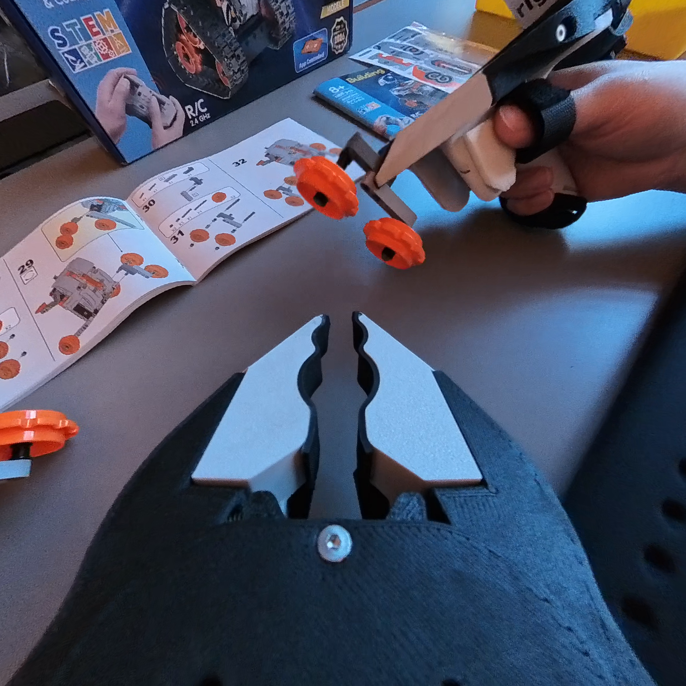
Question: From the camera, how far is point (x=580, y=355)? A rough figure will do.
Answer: about 17 cm

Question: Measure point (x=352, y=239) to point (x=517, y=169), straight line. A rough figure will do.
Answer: about 12 cm

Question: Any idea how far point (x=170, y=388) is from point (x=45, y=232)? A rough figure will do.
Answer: about 17 cm

